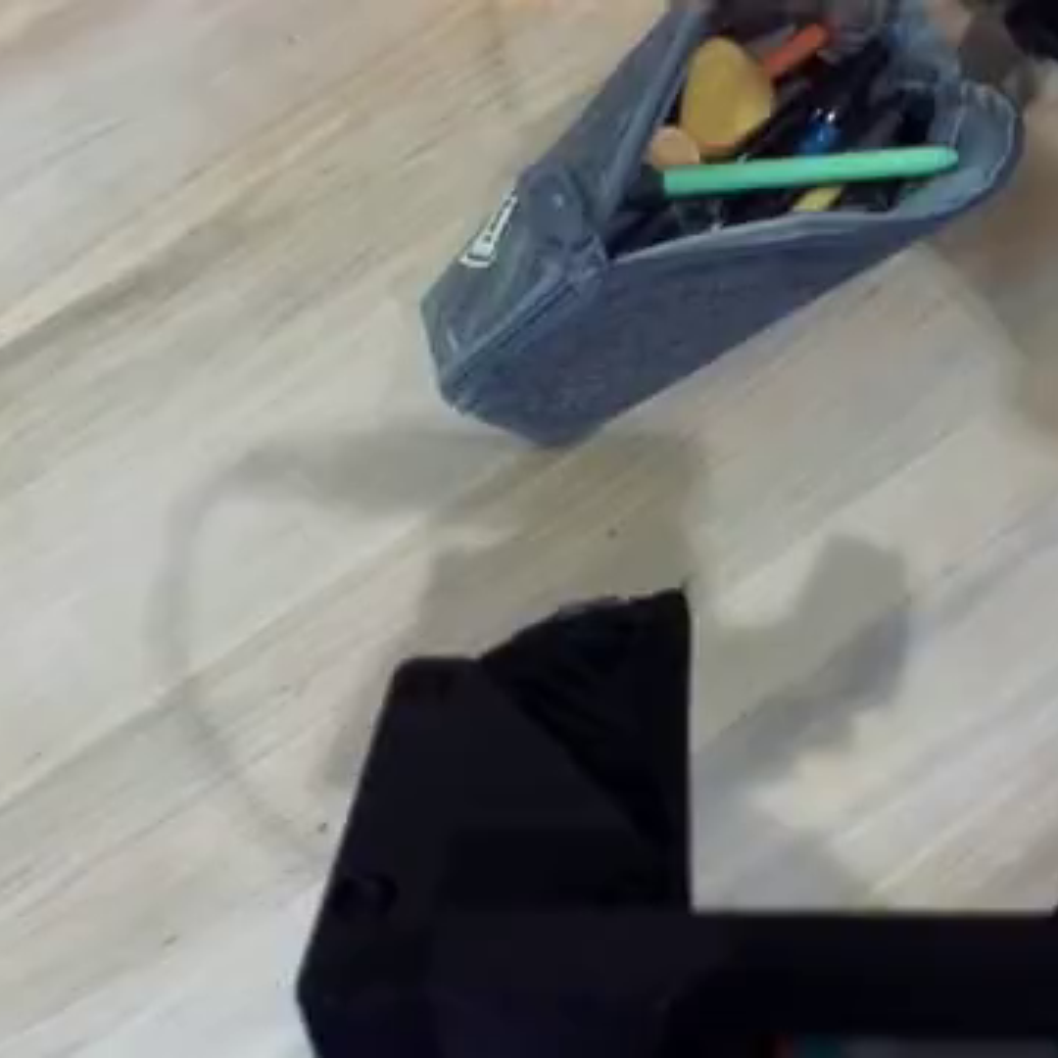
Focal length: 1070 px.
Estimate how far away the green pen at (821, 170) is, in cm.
40.1
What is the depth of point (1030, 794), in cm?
46.0
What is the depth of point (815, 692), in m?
0.443
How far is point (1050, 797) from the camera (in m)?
0.462
